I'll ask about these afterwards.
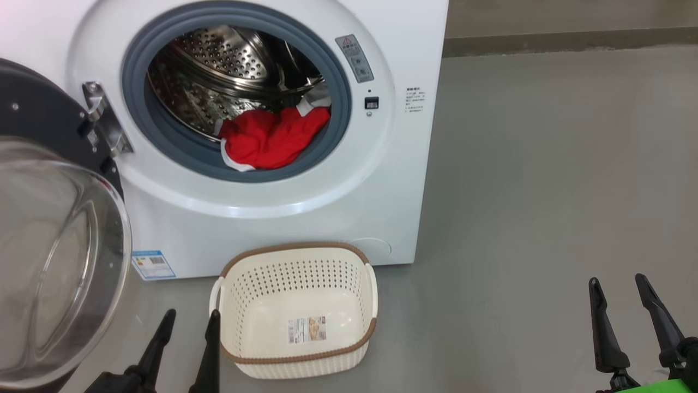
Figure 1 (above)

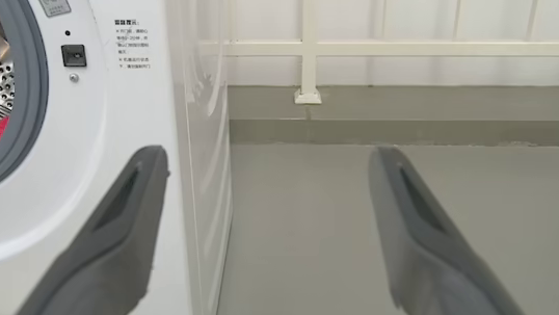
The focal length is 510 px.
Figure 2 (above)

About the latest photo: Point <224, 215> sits 3.0 ft from the camera.
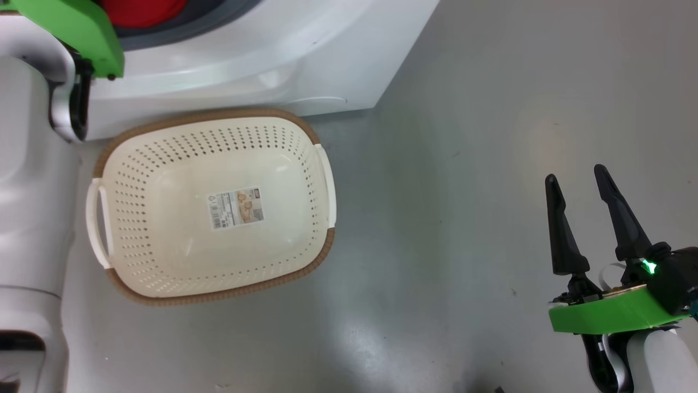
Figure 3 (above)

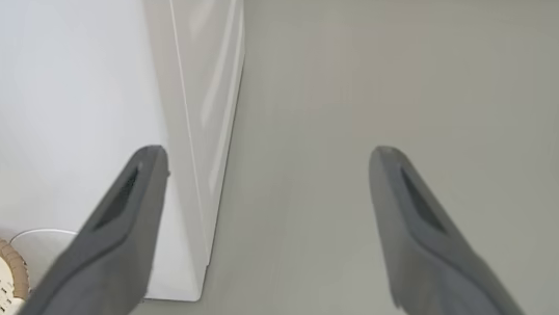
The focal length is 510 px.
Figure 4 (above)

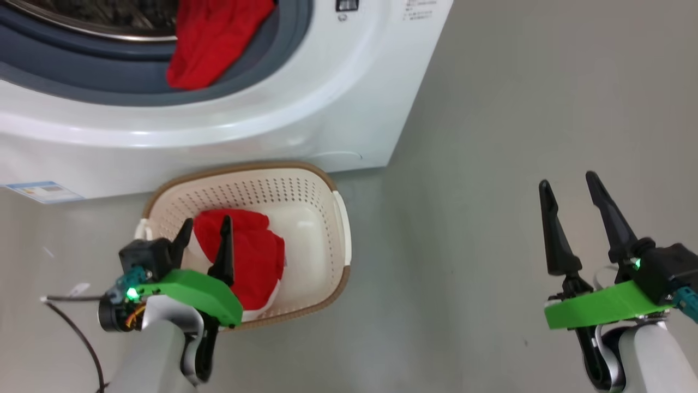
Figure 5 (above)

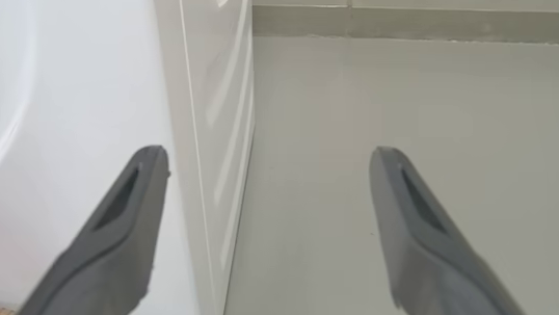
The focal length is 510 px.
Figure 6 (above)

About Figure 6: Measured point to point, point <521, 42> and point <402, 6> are 0.9 ft apart.
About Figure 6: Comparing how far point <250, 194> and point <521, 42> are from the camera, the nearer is point <250, 194>.
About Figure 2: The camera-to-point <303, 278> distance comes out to 3.0 ft.
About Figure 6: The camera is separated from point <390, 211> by 0.3 ft.
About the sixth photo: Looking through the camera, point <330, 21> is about 3.7 ft away.
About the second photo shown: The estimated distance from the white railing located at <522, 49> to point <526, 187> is 1.4 ft.
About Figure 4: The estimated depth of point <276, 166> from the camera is 2.2 ft.
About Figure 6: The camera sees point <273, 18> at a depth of 3.8 ft.
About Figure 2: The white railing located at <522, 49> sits 4.6 ft from the camera.
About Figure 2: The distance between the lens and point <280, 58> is 5.0 ft.
